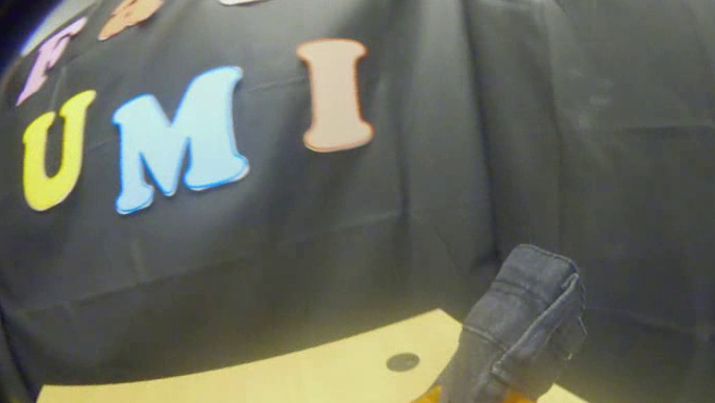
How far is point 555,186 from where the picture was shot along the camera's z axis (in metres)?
0.549

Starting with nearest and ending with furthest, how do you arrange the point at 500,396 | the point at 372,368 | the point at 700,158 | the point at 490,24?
1. the point at 500,396
2. the point at 700,158
3. the point at 372,368
4. the point at 490,24

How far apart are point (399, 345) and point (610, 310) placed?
40.0 centimetres

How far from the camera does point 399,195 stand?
75.9 cm

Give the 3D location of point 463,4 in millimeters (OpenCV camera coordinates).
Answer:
(221, -607, 720)

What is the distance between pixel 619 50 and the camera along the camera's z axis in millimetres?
369

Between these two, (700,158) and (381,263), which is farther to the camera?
(381,263)

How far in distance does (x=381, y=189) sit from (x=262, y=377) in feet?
1.654

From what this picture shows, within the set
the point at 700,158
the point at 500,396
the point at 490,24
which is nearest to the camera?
the point at 500,396

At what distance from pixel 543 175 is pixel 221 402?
754 millimetres

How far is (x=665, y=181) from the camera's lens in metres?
0.334

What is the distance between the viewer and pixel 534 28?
530mm

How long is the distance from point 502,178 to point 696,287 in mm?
483

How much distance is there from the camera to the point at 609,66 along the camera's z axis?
1.300 feet

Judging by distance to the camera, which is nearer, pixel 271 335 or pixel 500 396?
pixel 500 396

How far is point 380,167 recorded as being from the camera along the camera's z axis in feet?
2.458

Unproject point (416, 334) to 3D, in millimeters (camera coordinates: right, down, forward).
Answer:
(98, 277, 563)

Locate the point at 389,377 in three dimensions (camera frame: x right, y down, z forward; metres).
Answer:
(0.031, 0.293, 0.433)

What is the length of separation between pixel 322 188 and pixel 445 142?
29.8 centimetres

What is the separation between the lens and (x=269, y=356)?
2.199ft

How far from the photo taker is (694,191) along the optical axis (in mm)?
288

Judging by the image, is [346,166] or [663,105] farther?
[346,166]

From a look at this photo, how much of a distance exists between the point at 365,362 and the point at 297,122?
1.810 feet
